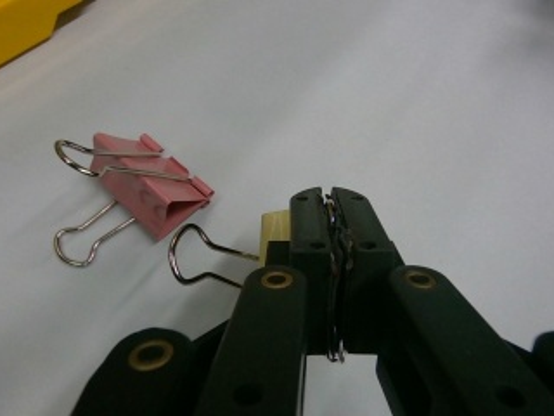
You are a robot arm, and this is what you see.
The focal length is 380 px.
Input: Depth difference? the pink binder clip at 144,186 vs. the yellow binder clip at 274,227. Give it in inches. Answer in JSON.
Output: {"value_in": 1.0}
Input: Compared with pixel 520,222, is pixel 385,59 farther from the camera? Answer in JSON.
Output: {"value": true}
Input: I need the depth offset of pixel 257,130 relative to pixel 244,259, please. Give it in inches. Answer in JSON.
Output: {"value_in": 1.3}
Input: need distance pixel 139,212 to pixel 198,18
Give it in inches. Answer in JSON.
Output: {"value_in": 5.2}
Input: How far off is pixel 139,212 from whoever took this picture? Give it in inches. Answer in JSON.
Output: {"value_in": 5.6}
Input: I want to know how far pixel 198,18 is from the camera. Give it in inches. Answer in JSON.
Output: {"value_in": 8.4}
